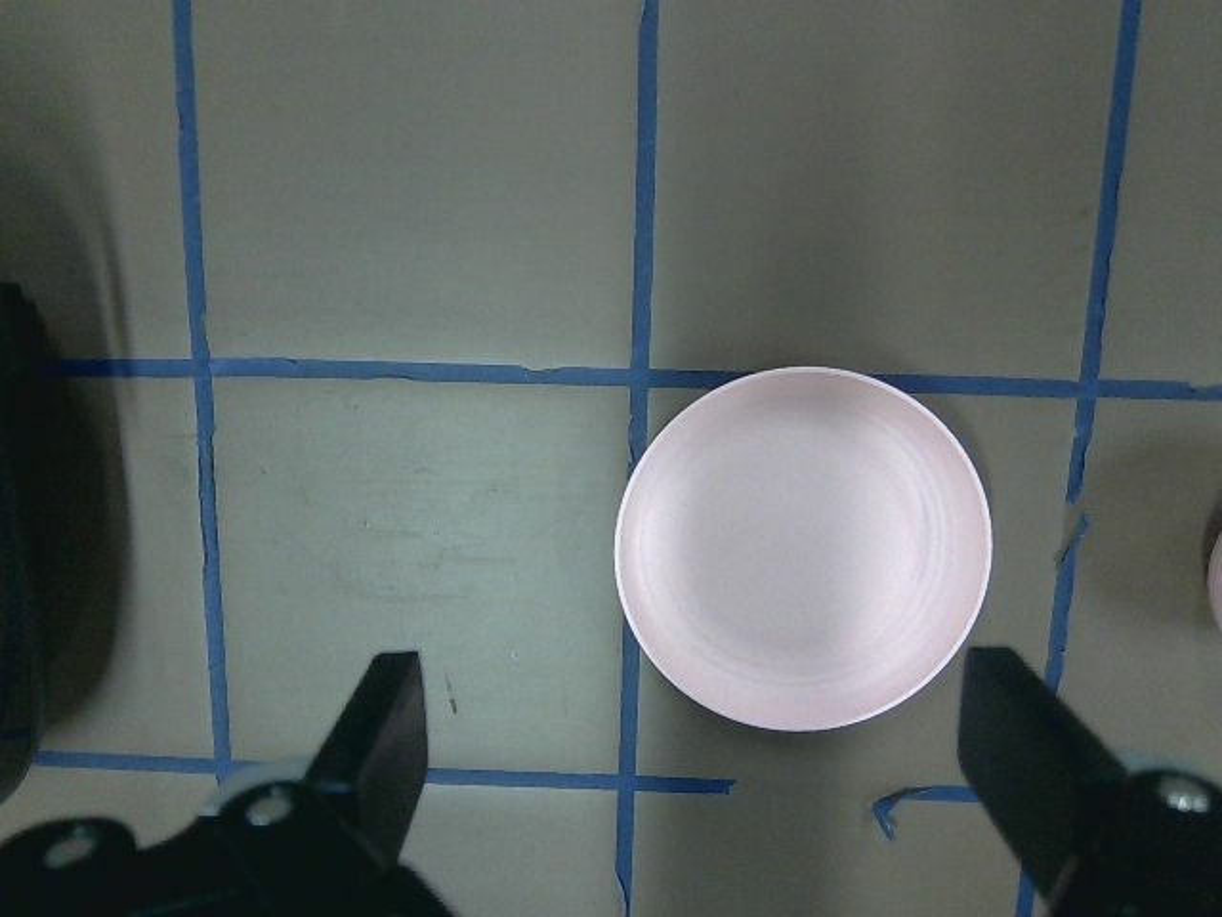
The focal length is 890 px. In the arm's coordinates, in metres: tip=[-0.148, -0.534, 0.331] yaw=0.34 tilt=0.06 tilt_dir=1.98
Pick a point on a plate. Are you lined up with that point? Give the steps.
Plate: pixel (804, 533)
Going straight down, the gripper lands at: (665, 443)
Error right in the picture: about 0.077 m
Error up in the picture: about -0.054 m
Picture right, in the arm's axes = (cos(yaw), sin(yaw)) = (cos(0.34), sin(0.34)) = (0.943, 0.333)
Picture up, in the arm's axes = (-sin(yaw), cos(yaw)) = (-0.333, 0.943)
Move = error right * picture right + error up * picture up = 0.077 * (0.943, 0.333) + (-0.054) * (-0.333, 0.943) = (0.091, -0.025) m
Target = tip + move = (-0.148, -0.534) + (0.091, -0.025) = (-0.057, -0.559) m
Length of the move = sqrt(0.091^2 + (-0.025)^2) = 0.094 m
Lined up (within 0.02 m)? 0.094 >= 0.02, so no
